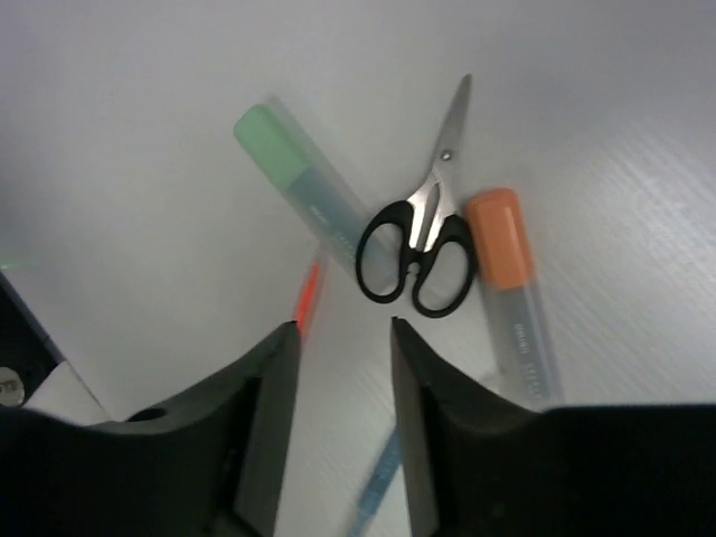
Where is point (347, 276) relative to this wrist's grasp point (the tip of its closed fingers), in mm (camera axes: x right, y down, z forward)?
(-2, -16, 86)

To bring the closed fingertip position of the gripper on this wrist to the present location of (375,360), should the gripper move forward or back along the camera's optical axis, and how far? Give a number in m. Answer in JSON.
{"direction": "forward", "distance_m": 0.087}

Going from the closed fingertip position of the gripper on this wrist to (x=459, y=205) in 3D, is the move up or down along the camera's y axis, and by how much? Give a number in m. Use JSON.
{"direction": "up", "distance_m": 0.051}

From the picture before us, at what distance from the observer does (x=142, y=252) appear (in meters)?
0.27

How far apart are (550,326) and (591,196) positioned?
62mm

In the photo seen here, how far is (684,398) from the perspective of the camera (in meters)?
0.19

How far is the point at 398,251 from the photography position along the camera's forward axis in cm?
22.3

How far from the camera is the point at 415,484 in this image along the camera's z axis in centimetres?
8.7

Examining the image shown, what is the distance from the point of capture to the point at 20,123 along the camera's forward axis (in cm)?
29.3

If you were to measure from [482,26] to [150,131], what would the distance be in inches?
7.66

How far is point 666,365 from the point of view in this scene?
195mm

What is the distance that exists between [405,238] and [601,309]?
95mm

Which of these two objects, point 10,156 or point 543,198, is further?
point 10,156

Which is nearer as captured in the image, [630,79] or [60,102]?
[630,79]

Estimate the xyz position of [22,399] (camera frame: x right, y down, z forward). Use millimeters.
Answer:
(-244, 93, 316)

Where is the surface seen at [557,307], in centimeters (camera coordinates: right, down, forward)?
(9.2, 1.7, 20.6)

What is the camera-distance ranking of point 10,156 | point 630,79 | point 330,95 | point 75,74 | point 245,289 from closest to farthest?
point 630,79 → point 330,95 → point 245,289 → point 75,74 → point 10,156

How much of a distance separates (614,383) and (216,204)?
0.23 metres

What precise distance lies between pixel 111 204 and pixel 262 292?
118 mm

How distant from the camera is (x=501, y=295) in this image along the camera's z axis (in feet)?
0.69

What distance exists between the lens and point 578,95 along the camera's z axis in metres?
0.20

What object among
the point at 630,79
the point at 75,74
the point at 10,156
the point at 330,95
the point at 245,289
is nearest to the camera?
the point at 630,79

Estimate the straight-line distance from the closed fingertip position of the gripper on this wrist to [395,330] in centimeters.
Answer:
2.2

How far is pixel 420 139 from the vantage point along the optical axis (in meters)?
0.22

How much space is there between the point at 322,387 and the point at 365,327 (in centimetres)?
4.4

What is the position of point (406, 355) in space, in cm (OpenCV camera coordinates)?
(1.1, 2.0, 10.8)

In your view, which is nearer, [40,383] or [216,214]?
[216,214]
